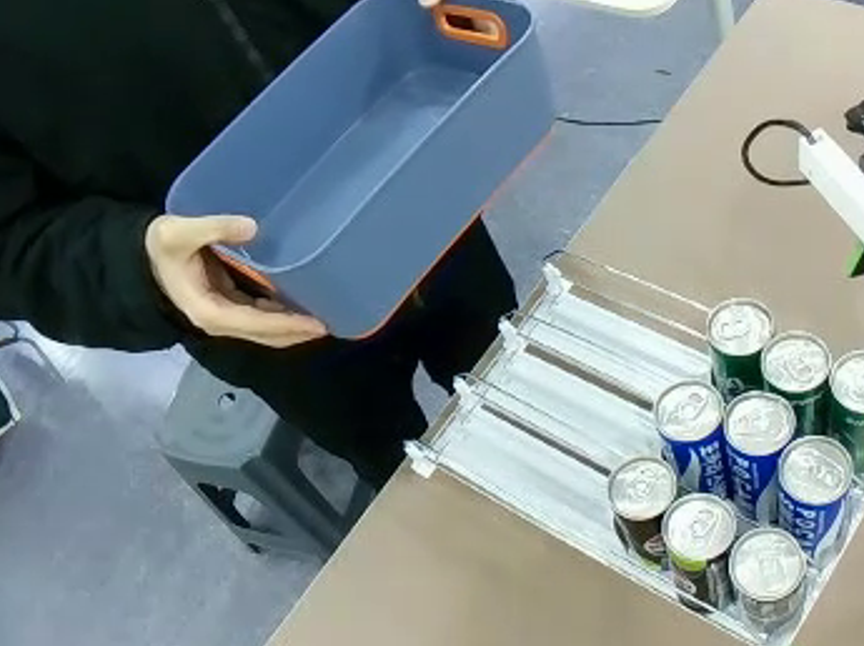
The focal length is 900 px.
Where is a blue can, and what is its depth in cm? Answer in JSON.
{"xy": [692, 409], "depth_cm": 64.4}
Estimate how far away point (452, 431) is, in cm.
84.8
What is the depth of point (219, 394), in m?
1.60
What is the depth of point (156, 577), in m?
1.93
